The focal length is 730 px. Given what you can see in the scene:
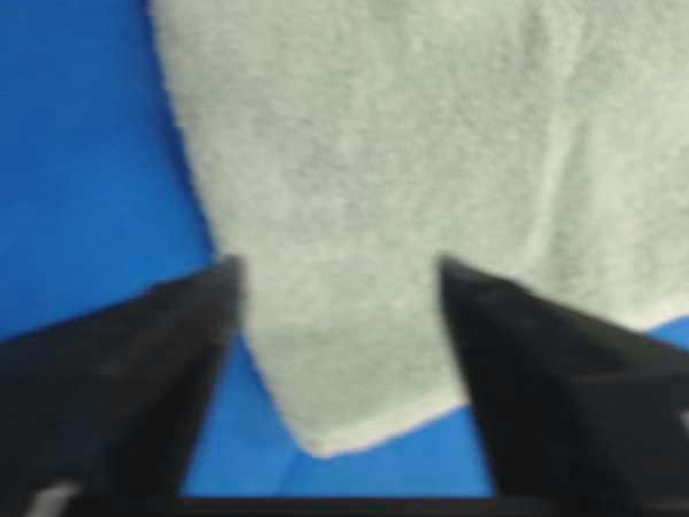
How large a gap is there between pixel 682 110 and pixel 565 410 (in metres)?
0.174

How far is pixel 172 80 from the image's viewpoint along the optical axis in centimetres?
20.9

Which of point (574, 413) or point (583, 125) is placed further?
point (583, 125)

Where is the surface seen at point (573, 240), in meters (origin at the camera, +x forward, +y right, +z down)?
(0.235, 0.074, -0.006)

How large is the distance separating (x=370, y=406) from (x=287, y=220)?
65 mm

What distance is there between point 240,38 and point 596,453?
160mm

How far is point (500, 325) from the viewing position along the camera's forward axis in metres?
0.120

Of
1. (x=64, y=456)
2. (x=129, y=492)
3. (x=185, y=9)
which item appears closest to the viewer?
(x=64, y=456)

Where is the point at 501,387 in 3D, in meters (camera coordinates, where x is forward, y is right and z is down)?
(0.135, 0.029, 0.024)

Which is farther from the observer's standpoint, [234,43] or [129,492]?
[234,43]

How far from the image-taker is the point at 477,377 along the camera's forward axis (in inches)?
5.52

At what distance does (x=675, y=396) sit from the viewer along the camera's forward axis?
9.0 centimetres

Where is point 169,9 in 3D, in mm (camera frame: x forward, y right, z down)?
(205, -49, -70)

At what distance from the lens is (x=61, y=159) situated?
0.724 feet

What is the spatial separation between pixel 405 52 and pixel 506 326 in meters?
0.125

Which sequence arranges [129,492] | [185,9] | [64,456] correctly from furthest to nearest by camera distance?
[185,9] > [129,492] > [64,456]

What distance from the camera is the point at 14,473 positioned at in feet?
0.292

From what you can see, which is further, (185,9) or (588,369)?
(185,9)

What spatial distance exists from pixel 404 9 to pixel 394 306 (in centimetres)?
9.1

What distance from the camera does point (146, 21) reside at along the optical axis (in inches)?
8.43

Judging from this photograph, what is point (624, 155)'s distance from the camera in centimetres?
23.3

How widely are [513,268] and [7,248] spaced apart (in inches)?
6.28

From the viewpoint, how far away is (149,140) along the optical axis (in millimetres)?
222
